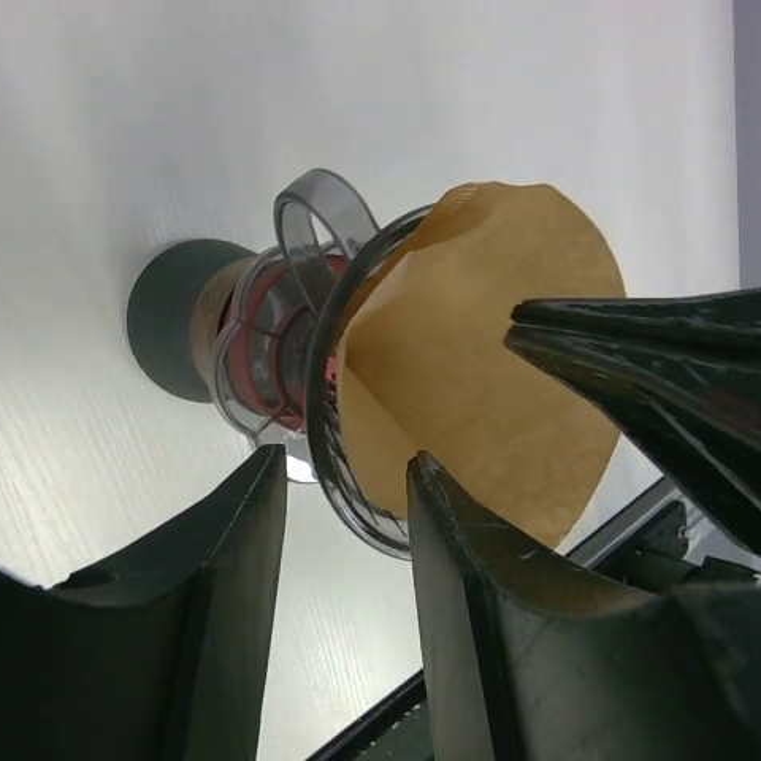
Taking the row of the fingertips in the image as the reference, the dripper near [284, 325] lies above it.
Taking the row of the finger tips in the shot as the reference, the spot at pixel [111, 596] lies below it.
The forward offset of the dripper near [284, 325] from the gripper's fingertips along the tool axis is 6.2 cm.
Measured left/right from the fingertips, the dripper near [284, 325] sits 1.9 cm to the left.
